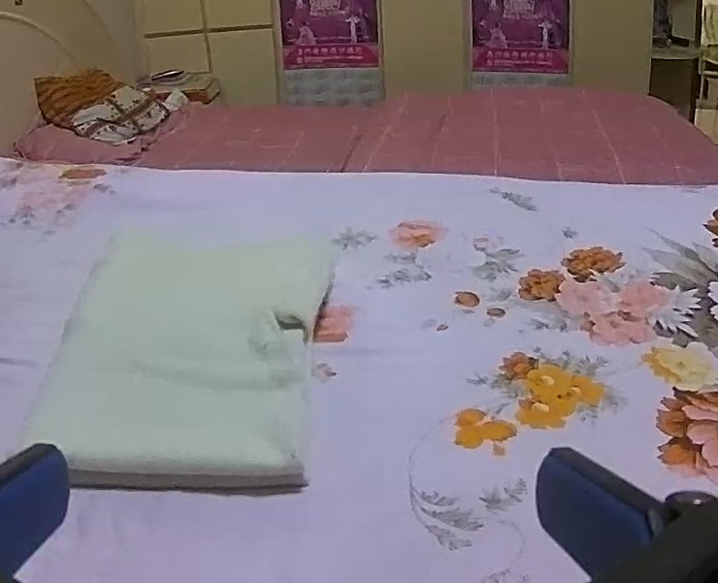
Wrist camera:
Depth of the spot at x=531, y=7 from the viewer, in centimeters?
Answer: about 258.9 centimeters
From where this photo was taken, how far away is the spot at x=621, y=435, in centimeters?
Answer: about 43.4 centimeters
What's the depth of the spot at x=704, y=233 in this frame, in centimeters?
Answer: about 68.0 centimeters
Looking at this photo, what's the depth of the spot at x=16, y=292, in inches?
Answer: about 24.2 inches
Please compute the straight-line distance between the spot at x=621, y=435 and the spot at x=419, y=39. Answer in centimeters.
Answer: about 250.2 centimeters
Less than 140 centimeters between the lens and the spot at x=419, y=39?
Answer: no
